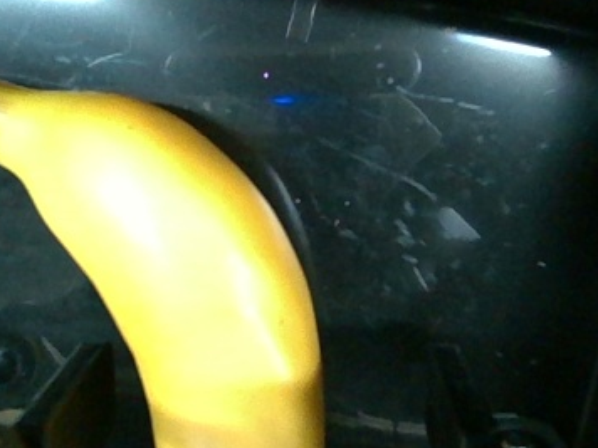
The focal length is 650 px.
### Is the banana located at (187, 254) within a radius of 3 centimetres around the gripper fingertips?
no

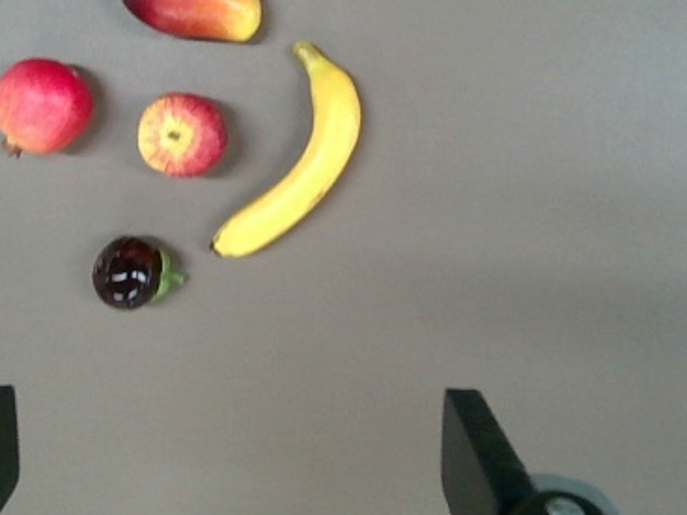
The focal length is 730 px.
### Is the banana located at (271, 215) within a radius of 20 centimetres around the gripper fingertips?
no

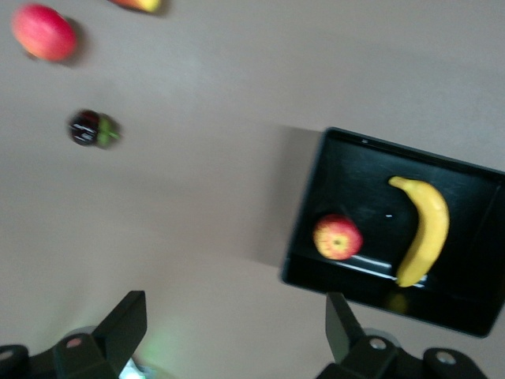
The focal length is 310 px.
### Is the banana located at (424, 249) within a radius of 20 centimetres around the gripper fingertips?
no

